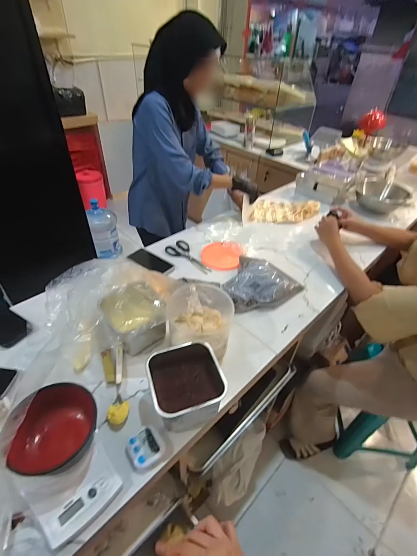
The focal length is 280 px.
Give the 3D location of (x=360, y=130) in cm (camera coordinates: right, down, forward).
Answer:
(97.4, -94.6, 179.8)

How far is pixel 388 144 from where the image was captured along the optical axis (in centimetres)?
163.5

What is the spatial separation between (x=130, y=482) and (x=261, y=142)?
206.6cm

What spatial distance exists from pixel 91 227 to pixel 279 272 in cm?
161.9

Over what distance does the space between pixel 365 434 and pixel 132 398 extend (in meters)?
1.149

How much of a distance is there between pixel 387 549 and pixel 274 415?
625 mm

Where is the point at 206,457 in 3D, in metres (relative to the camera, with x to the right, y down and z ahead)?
(-0.004, 0.438, 0.685)

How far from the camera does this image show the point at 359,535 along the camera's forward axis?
1087 millimetres

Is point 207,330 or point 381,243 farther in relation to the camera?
point 381,243

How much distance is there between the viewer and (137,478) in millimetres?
500

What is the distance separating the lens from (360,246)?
110.5cm

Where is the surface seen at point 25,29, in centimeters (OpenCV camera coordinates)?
(-67.5, -91.6, 103.3)

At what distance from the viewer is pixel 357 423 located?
1236mm

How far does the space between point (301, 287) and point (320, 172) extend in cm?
71.8

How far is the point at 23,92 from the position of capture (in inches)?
47.38

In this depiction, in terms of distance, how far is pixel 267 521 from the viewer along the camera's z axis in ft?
3.617

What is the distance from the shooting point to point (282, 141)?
2.001m

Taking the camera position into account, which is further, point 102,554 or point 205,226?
point 205,226

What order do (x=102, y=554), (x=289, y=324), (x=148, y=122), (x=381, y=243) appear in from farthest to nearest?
(x=381, y=243) → (x=148, y=122) → (x=289, y=324) → (x=102, y=554)

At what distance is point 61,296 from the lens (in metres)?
0.761

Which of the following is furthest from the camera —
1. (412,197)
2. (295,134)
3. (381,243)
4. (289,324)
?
(295,134)

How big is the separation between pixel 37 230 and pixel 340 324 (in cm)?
160.0

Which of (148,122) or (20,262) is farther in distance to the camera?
(20,262)
